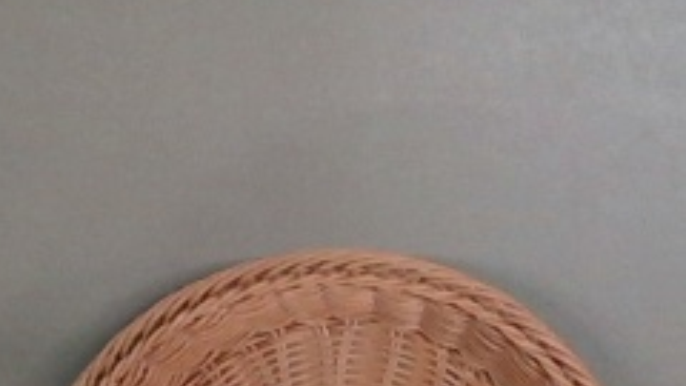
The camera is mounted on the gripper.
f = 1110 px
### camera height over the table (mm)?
552 mm

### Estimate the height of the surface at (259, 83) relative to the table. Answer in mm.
0 mm

